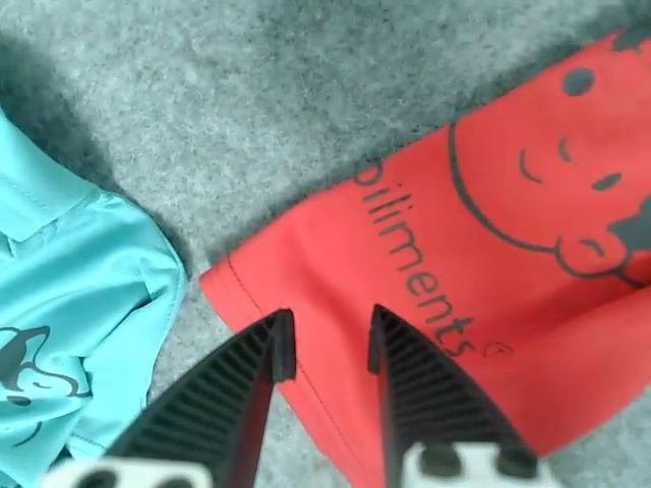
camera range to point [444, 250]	7.4in
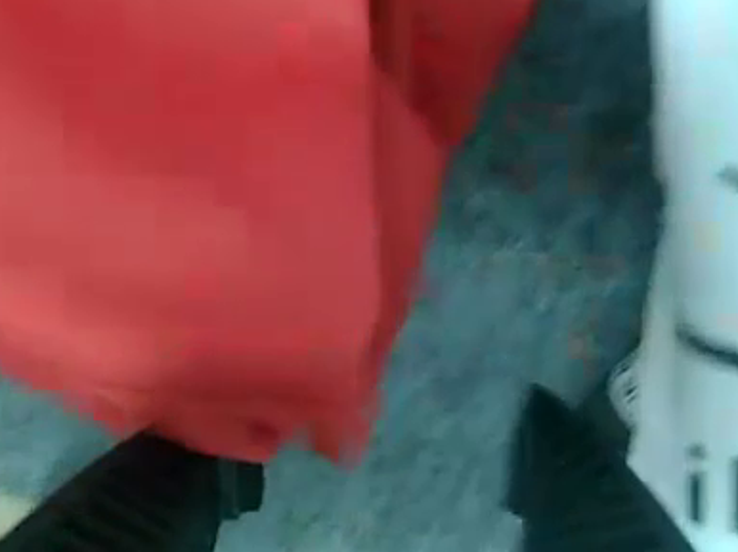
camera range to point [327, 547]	7.7in
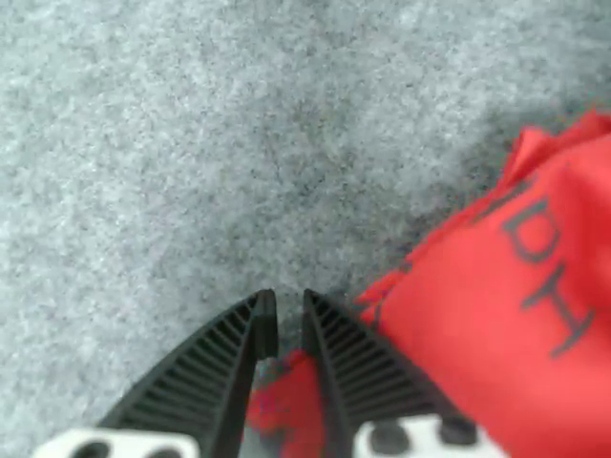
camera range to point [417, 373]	3.6in
